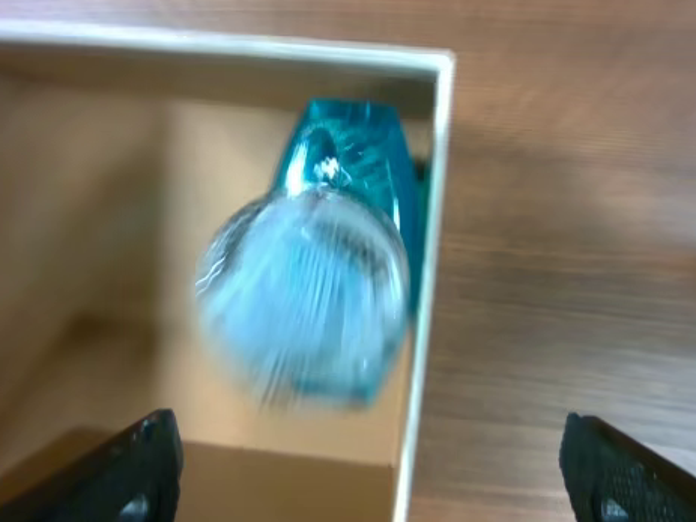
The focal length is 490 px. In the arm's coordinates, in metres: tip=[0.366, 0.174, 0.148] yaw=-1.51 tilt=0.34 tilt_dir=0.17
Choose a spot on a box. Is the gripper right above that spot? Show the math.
Box: pixel (98, 131)
Spot straight below the gripper: (397, 296)
Offset right in the image: about -0.152 m
Offset up in the image: about 0.083 m
Image right, in the arm's axes = (cos(yaw), sin(yaw)) = (cos(-1.51), sin(-1.51)) = (0.061, -0.998)
Image up, in the arm's axes = (-sin(yaw), cos(yaw)) = (0.998, 0.061)
Move = offset right * image right + offset up * image up = -0.152 * (0.061, -0.998) + 0.083 * (0.998, 0.061) = (0.074, 0.157) m
Goal = tip + move = (0.366, 0.174) + (0.074, 0.157) = (0.440, 0.331) m
Length of the move = sqrt(0.074^2 + 0.157^2) = 0.174 m
Lined up (within 0.02 m)? 0.174 >= 0.02, so no
